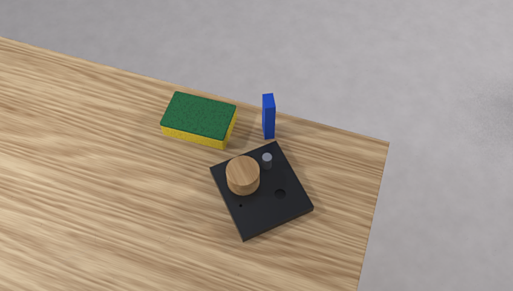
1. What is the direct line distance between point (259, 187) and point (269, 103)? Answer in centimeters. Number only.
13.4
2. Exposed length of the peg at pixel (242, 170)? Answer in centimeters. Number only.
3.6
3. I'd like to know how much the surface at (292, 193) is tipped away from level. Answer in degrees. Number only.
0
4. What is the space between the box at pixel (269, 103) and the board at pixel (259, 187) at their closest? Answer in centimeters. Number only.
1.4
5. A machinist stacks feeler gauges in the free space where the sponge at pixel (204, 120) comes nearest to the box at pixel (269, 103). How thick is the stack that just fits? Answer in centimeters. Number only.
4.8
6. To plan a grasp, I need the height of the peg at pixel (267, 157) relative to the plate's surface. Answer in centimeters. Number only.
2.9
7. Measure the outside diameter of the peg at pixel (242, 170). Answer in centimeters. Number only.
5.2
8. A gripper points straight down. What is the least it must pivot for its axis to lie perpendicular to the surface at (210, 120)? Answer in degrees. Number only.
0
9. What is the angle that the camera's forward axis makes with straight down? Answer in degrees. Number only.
31
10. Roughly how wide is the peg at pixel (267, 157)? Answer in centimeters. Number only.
1.5
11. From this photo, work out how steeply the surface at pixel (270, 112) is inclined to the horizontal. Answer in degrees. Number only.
90
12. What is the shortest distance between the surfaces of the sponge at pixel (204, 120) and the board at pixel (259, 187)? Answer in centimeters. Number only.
2.9
